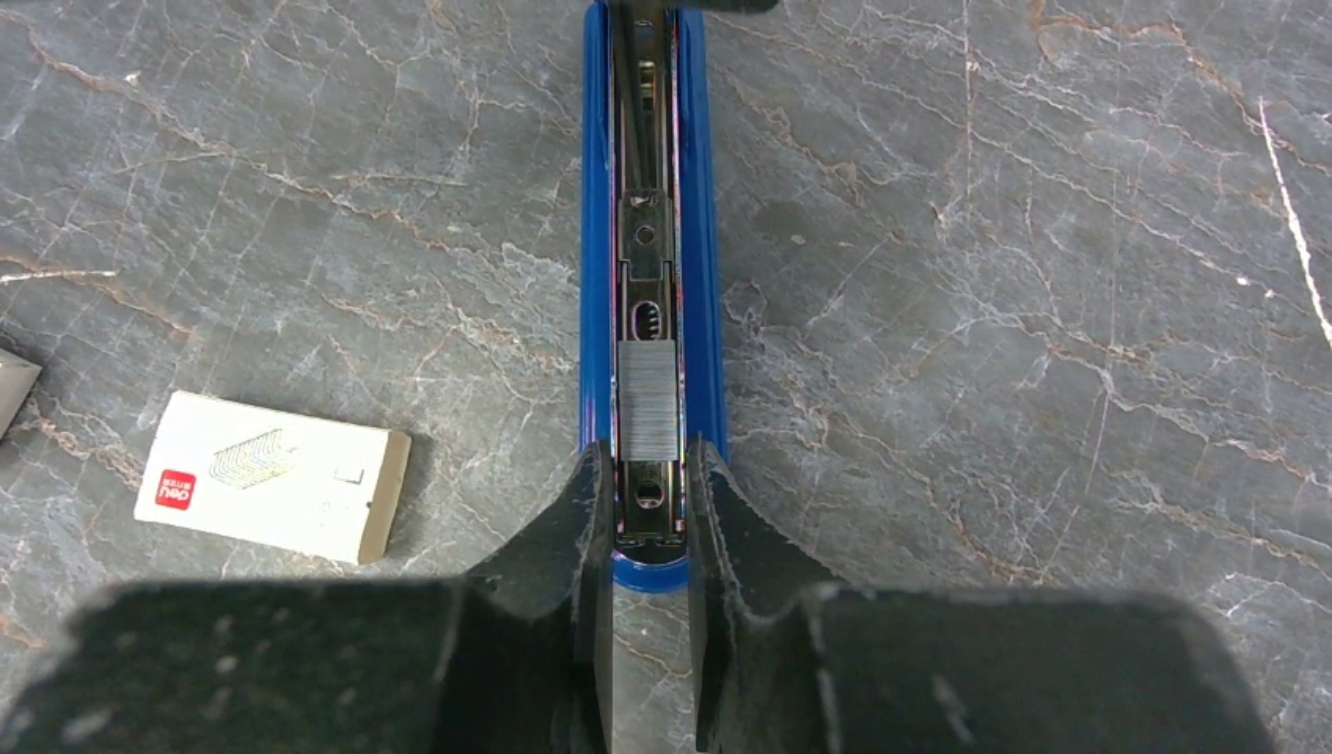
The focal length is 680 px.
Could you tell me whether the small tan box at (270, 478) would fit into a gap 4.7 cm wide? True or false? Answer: true
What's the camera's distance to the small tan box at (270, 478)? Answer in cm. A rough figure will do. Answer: I'd say 16 cm.
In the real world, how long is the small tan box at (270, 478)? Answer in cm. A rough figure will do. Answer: That's around 6 cm.
